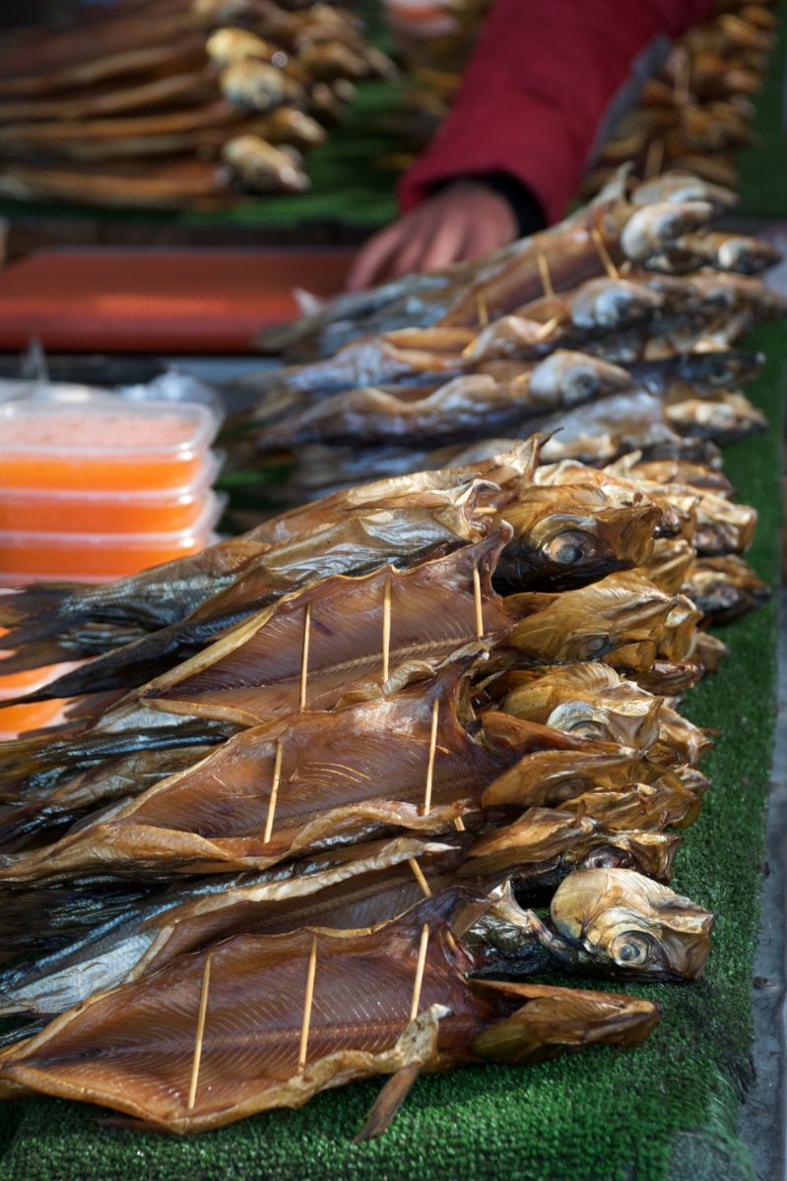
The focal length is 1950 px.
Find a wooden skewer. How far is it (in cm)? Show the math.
Location: (200, 1031)
Edges: (189, 1110), (209, 952)
Span in the image = sqrt((209 - 189)^2 + (1110 - 952)^2) = 159 px
Physical span ≈ 9.0 cm
Depth = focal length * physical span / span in the image = 1950 * 9.0 / 159 = 110.4 cm
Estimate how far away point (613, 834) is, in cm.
117.5
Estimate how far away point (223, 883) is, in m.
1.16
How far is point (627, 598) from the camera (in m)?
1.22
